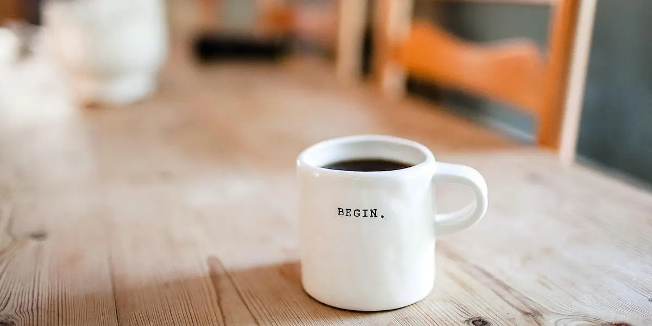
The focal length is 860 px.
In reality, the mug handle is 4 cm wide.
The real-world length of the mug rim comes to approximately 9 cm.
